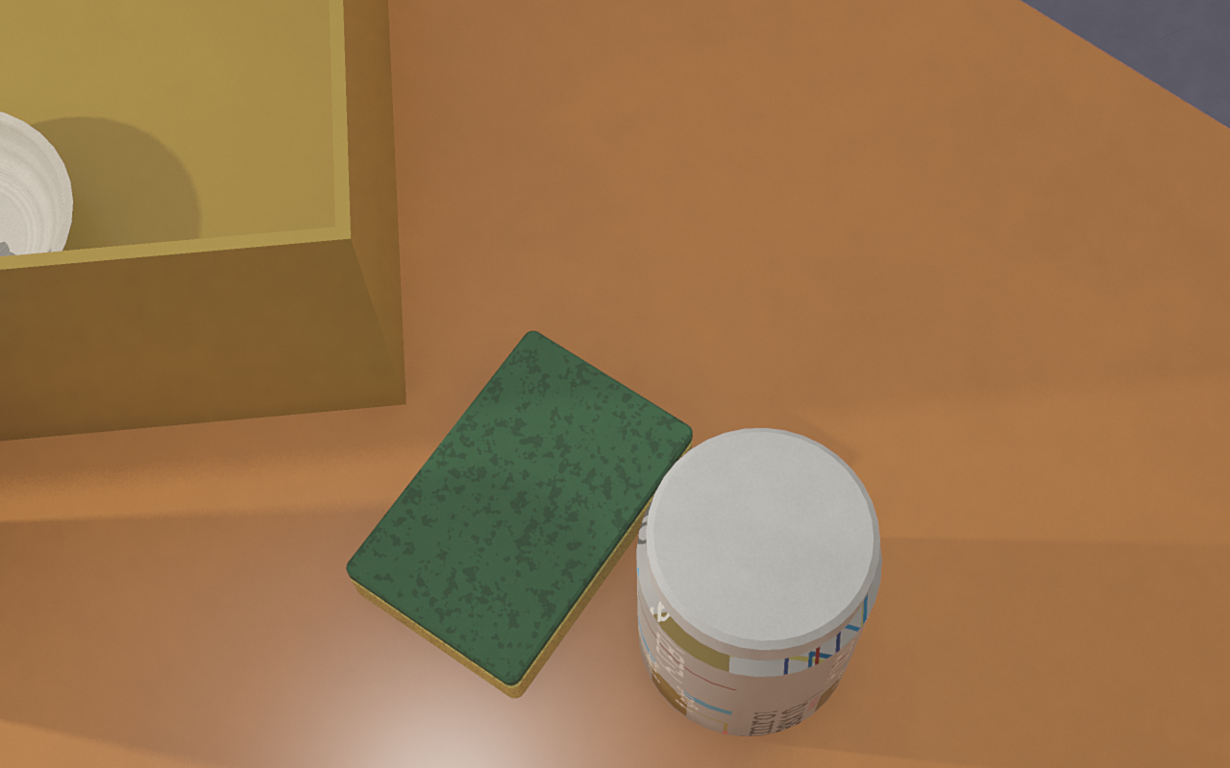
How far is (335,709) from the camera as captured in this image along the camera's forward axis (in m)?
0.547

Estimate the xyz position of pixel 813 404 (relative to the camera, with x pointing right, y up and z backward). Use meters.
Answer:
(0.068, -0.007, -0.586)

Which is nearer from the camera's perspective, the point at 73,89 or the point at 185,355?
the point at 185,355

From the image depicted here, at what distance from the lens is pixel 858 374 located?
0.591m

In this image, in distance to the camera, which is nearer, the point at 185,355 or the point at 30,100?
the point at 185,355

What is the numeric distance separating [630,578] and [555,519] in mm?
36

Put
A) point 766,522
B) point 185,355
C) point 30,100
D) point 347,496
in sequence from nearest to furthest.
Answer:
point 766,522 < point 185,355 < point 347,496 < point 30,100

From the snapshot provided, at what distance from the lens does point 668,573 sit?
45.6cm

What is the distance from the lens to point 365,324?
0.530m

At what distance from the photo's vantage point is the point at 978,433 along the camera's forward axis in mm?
581

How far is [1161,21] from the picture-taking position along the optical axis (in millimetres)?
1532

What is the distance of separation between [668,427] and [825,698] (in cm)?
10.1

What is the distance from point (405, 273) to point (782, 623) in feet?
0.738

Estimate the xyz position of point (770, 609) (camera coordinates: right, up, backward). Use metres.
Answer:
(0.041, -0.060, -0.451)

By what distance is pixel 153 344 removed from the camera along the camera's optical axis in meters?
0.529

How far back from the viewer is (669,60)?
2.113 ft

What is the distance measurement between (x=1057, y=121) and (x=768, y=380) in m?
0.152
